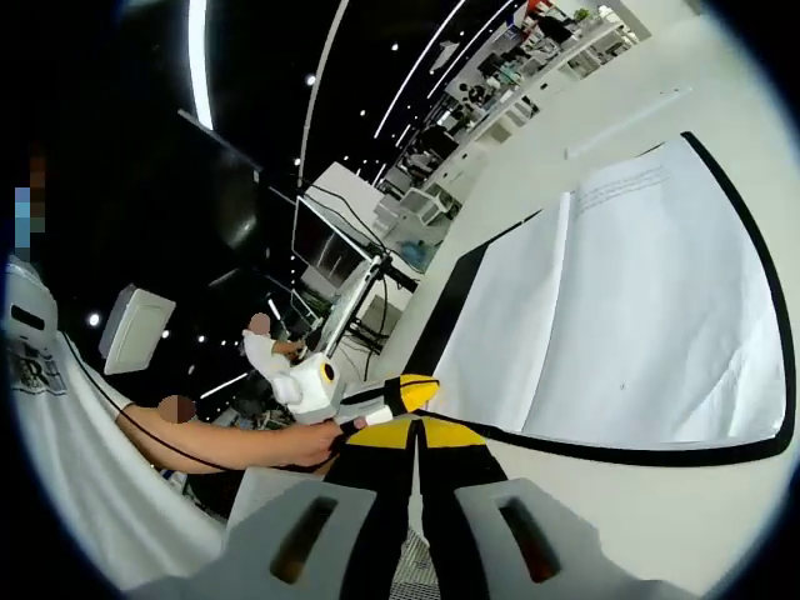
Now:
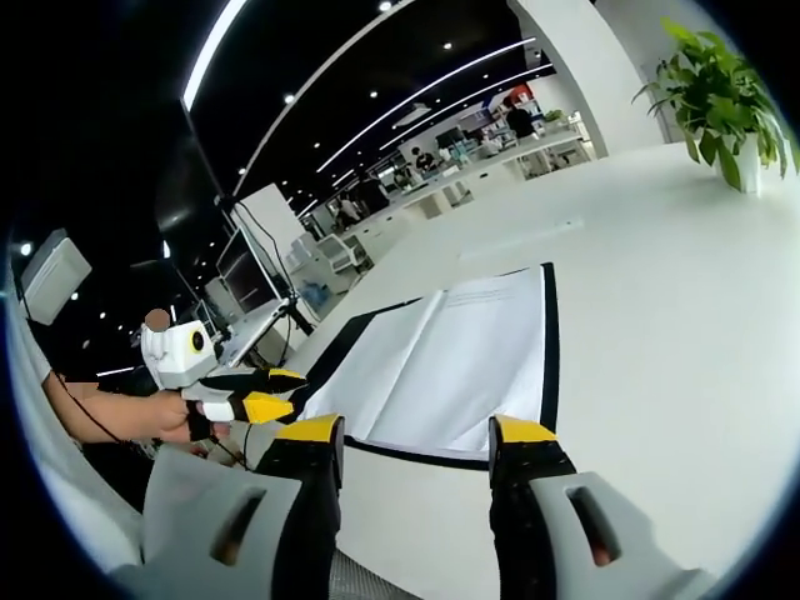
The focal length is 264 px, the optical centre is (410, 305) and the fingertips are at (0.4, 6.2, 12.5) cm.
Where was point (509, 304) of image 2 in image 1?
[670, 187]
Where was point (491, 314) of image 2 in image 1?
[655, 203]
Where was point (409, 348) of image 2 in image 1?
[556, 272]
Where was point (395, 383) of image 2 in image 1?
[552, 327]
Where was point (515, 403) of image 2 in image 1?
[756, 336]
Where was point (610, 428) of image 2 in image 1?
out of view
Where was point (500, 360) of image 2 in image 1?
[705, 267]
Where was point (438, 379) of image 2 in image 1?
[621, 311]
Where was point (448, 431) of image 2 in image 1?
[666, 408]
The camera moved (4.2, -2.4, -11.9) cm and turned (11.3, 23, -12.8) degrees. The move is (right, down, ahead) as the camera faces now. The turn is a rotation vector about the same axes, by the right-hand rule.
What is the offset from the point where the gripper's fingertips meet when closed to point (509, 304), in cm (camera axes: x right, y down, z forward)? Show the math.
Match in image 1: (670, 187)
Lens distortion: too large to triangulate
Depth ≈ 34.2 cm
Right of the camera ≈ 13.4 cm
Down from the camera ≈ -0.2 cm
From the fingertips = (right, down, depth) - fingertips = (13.4, -0.2, 34.2) - (0.4, 6.2, 12.5) = (13.0, -6.4, 21.7) cm
Would the fingertips close on that exact spot? no
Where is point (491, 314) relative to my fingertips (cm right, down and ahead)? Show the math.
Match in image 1: (655, 203)
Lens distortion: too large to triangulate
Depth ≈ 34.3 cm
Right of the camera ≈ 10.9 cm
Down from the camera ≈ 1.2 cm
From the fingertips = (right, down, depth) - fingertips = (10.9, 1.2, 34.3) - (0.4, 6.2, 12.5) = (10.5, -5.0, 21.8) cm
Would the fingertips close on that exact spot? no
